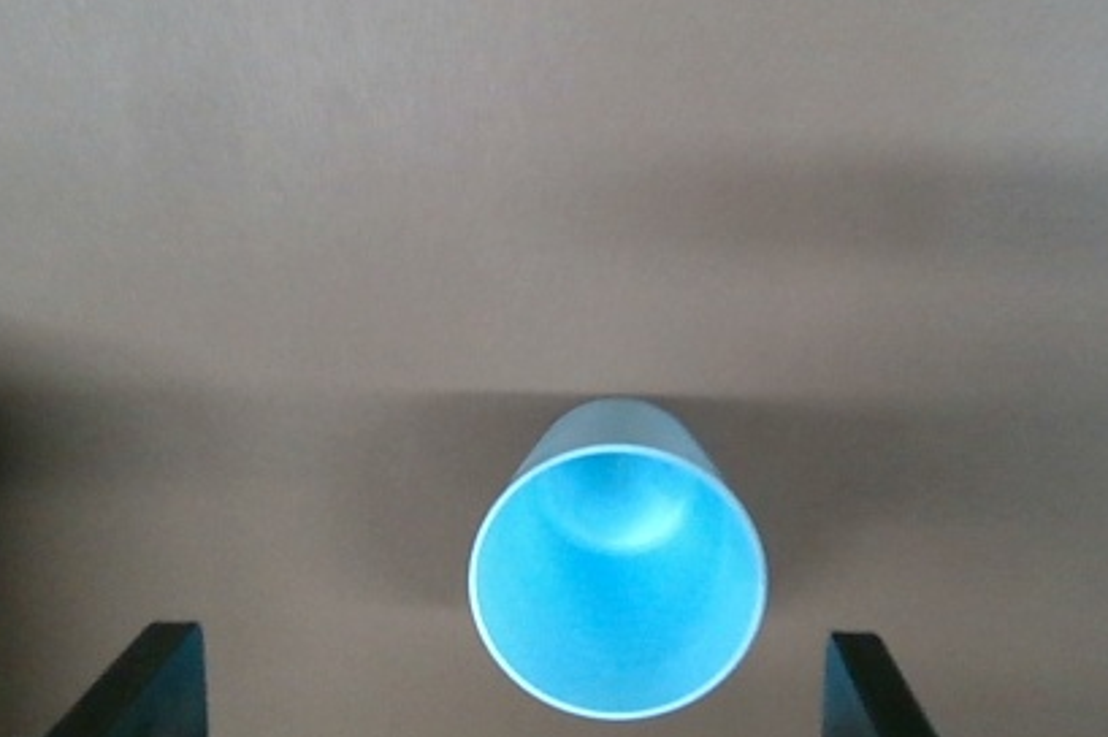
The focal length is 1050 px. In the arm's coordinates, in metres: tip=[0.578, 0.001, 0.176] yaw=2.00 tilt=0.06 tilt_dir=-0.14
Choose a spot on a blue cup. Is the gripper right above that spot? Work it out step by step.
Blue cup: at (619, 564)
Where the gripper would land: (562, 439)
Error right in the picture ≈ 0.016 m
Error up in the picture ≈ -0.054 m
Picture right, in the arm's axes = (cos(yaw), sin(yaw)) = (cos(2.00), sin(2.00)) = (-0.416, 0.909)
Picture up, in the arm's axes = (-sin(yaw), cos(yaw)) = (-0.909, -0.416)
Move = error right * picture right + error up * picture up = 0.016 * (-0.416, 0.909) + (-0.054) * (-0.909, -0.416) = (0.042, 0.037) m
Goal = tip + move = (0.578, 0.001) + (0.042, 0.037) = (0.620, 0.038) m
Length of the move = sqrt(0.042^2 + 0.037^2) = 0.056 m
Lined up (within 0.02 m)? 0.056 >= 0.02, so no
